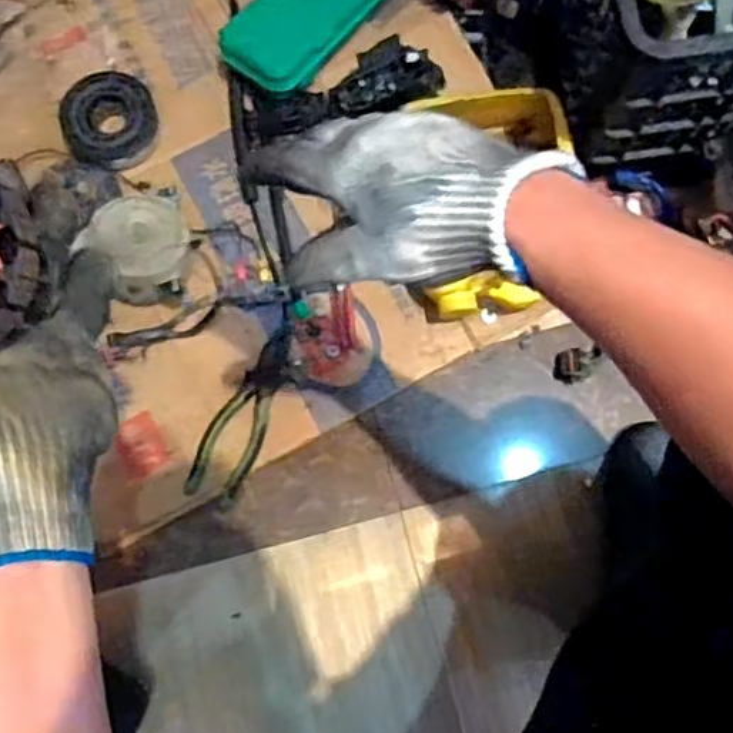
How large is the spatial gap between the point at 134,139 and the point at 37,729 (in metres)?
0.762

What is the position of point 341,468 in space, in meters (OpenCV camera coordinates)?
(-0.027, 0.109, 0.852)

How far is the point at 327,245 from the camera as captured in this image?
415 mm

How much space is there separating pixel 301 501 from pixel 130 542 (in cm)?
18.3

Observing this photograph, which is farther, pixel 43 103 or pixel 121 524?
pixel 43 103

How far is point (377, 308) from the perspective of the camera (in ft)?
2.864

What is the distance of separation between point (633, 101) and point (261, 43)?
40.9 centimetres

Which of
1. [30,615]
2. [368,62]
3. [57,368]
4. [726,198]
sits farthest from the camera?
[368,62]

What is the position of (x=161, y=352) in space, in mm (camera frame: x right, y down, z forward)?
(-221, -14, 870)

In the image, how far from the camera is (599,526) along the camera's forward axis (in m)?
0.845

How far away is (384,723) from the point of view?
0.798m

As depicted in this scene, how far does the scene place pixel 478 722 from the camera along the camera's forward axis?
0.795 metres

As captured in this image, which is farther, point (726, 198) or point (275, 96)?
point (275, 96)

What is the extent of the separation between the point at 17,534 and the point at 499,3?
888 millimetres

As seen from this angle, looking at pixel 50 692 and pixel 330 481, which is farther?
pixel 330 481

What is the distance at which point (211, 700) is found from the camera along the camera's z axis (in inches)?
31.52

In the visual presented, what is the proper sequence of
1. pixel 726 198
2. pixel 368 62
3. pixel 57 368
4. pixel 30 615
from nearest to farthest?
pixel 30 615
pixel 57 368
pixel 726 198
pixel 368 62

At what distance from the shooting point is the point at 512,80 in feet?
3.240

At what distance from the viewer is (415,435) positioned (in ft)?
2.840

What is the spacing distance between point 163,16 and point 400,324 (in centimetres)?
47.9

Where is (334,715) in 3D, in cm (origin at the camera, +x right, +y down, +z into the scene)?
(-3.3, 35.5, 80.1)

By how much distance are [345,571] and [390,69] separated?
1.790 feet

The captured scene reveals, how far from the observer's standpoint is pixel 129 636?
2.646 ft
